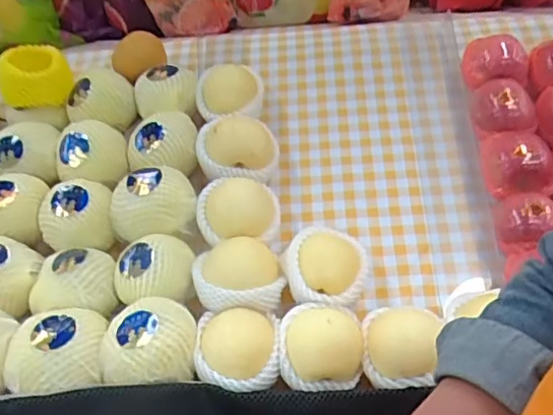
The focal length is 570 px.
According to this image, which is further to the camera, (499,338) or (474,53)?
(474,53)

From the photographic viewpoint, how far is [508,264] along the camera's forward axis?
2.347 feet

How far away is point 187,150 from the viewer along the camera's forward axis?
2.569ft

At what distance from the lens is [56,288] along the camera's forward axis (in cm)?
69.3

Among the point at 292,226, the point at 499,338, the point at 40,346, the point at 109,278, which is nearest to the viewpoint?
the point at 499,338

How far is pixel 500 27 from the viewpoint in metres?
0.969

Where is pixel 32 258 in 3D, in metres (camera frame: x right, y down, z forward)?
(-0.317, 0.066, 0.735)

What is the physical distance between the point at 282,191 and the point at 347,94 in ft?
0.704

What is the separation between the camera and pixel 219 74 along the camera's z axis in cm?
83.4

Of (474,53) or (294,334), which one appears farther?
(474,53)

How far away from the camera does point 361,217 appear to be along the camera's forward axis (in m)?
0.792

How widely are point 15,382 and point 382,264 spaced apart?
1.515 feet

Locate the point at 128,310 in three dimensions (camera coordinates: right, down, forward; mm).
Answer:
(-174, 121, 668)

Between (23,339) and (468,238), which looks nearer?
(23,339)

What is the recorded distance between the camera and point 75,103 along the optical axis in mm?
868

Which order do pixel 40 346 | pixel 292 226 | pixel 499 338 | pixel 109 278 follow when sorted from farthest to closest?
pixel 292 226 → pixel 109 278 → pixel 40 346 → pixel 499 338

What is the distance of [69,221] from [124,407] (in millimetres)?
249

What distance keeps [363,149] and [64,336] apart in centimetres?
48.3

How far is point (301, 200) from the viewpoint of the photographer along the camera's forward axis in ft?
2.649

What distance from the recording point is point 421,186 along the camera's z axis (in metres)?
0.807

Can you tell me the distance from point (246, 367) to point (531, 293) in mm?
341

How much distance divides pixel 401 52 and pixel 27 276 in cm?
66.1

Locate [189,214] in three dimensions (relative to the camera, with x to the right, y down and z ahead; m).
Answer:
(-0.115, 0.009, 0.749)
